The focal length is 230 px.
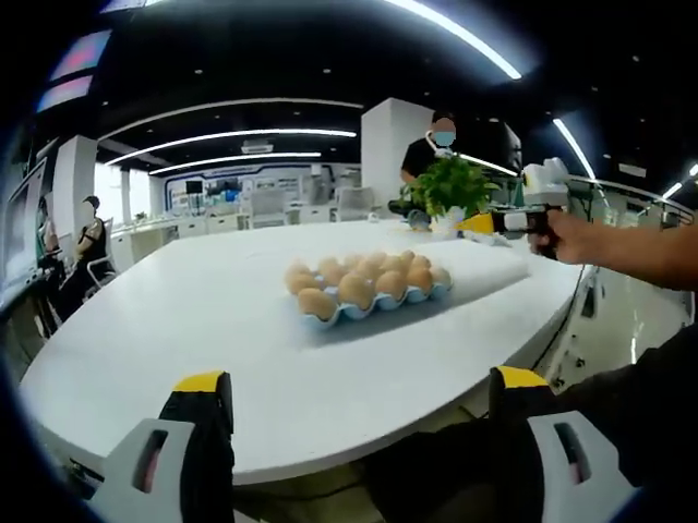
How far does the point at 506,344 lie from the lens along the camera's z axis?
237 mm

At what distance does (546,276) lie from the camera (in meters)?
0.460

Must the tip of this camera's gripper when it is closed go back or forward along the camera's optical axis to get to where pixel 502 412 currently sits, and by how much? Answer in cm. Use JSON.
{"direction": "back", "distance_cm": 6.1}

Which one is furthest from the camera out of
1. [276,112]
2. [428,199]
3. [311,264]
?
[276,112]

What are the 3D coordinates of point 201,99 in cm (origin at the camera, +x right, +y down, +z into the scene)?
(-249.2, -264.5, 233.0)

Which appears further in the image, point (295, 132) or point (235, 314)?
point (295, 132)

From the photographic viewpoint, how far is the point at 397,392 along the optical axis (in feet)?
0.611

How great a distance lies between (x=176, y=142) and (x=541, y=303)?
6060 mm

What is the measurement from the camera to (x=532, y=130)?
10.812ft

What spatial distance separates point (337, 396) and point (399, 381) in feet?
0.199

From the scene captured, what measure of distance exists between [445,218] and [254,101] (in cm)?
391.2

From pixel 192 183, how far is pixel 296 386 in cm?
625.1

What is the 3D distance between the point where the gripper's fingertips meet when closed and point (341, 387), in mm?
94

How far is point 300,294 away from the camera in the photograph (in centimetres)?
27.1

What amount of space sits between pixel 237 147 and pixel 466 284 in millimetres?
6999

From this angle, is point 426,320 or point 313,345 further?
point 426,320

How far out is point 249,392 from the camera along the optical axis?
0.175m

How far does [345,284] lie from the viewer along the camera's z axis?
286 mm

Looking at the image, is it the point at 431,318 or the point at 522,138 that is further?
the point at 522,138

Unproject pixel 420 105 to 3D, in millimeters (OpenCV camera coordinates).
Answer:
(1120, -2847, 3295)

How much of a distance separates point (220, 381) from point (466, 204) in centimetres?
92.4

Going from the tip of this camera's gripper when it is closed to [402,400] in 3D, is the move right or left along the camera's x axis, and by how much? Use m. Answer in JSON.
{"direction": "right", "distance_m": 0.043}

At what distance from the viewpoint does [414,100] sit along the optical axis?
126.63 inches

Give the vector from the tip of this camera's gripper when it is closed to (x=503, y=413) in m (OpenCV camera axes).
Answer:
(0.059, 0.007, -0.062)

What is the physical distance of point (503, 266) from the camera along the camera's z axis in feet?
1.747

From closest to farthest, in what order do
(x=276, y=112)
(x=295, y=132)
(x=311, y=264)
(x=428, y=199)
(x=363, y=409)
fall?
(x=363, y=409), (x=311, y=264), (x=428, y=199), (x=276, y=112), (x=295, y=132)

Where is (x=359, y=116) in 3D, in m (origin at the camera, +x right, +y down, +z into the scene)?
(0.041, -3.083, 4.080)
